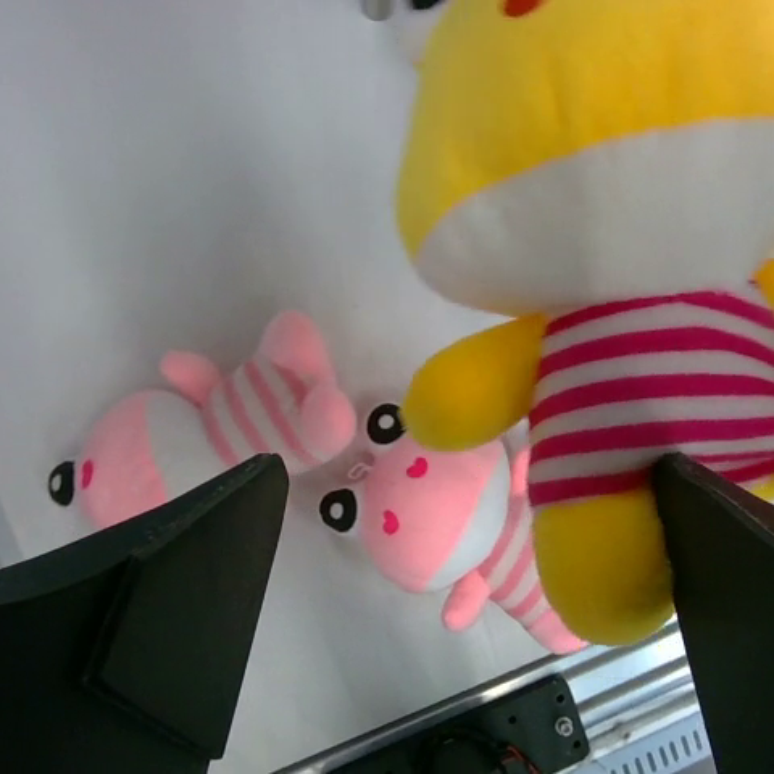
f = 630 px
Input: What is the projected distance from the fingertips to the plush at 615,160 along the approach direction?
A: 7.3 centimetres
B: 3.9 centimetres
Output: B: 3.9 centimetres
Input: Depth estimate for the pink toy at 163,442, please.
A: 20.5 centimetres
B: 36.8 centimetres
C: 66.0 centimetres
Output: B: 36.8 centimetres
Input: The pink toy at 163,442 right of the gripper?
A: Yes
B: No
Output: B: No
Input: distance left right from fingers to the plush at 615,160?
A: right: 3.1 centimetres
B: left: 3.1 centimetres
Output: A: right: 3.1 centimetres
